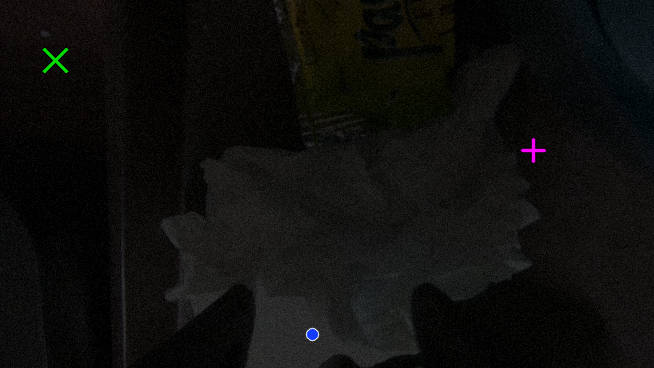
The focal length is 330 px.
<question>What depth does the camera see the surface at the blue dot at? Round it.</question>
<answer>around 10 cm</answer>
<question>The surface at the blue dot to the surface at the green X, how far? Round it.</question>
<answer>around 11 cm</answer>
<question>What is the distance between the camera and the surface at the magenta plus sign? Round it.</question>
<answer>around 11 cm</answer>
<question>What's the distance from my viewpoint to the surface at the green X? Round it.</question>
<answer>around 10 cm</answer>
